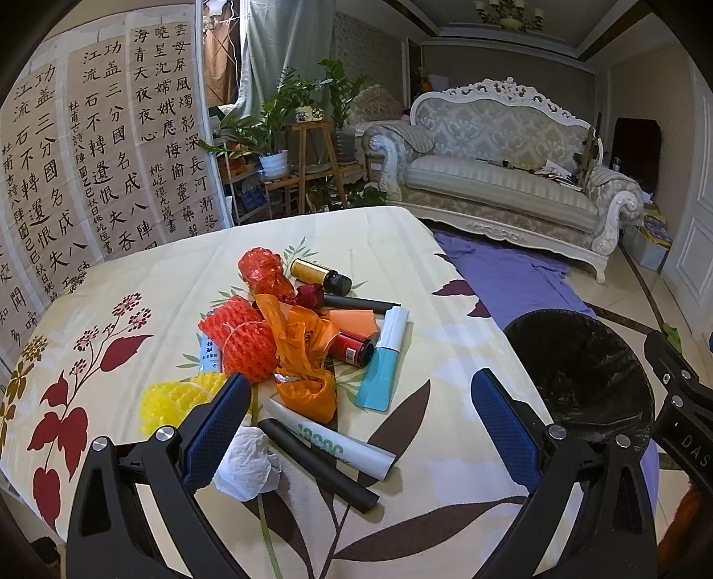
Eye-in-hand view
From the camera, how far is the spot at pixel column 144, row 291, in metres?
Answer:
0.311 meters
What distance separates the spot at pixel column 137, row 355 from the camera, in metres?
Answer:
0.217 meters
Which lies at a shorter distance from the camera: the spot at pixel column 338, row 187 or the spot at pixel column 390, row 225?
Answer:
the spot at pixel column 390, row 225
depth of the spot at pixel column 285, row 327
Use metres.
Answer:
0.169 meters
